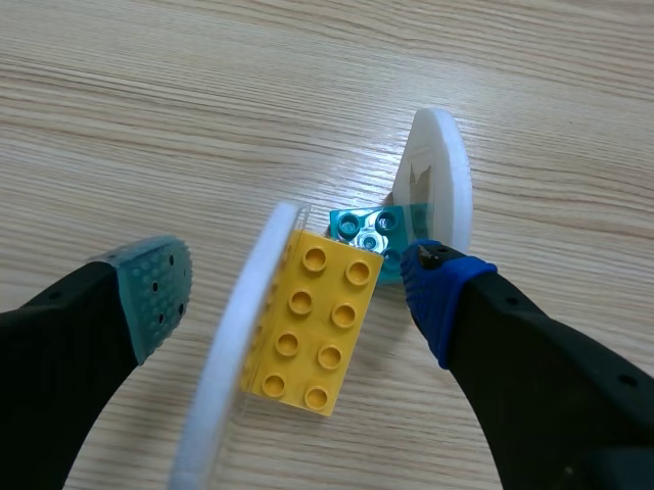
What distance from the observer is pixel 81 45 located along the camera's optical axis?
21.6 centimetres

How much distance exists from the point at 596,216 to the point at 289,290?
0.182 metres

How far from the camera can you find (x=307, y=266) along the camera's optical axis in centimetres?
13.5

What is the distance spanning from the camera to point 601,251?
0.214 metres

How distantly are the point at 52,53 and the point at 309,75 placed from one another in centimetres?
13.9

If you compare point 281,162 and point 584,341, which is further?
point 281,162

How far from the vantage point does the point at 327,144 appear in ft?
0.705

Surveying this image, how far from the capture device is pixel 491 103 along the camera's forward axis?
231 mm

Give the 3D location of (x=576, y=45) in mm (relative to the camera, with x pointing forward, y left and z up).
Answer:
(247, -152, 124)

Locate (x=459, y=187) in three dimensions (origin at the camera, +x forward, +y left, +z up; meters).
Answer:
(0.125, -0.039, 0.018)

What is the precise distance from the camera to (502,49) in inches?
9.50

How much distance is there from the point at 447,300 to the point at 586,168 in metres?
0.173

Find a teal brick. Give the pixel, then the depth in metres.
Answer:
[363,226], 0.176 metres

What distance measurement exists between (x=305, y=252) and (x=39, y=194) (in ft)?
0.492

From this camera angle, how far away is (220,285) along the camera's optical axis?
19.1 centimetres

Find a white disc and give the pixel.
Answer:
[230, 348]

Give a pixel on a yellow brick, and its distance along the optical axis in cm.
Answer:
(311, 328), 13.9 cm

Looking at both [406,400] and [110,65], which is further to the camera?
[110,65]

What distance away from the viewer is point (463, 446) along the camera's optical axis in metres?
0.183

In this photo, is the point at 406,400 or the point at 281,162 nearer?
the point at 406,400
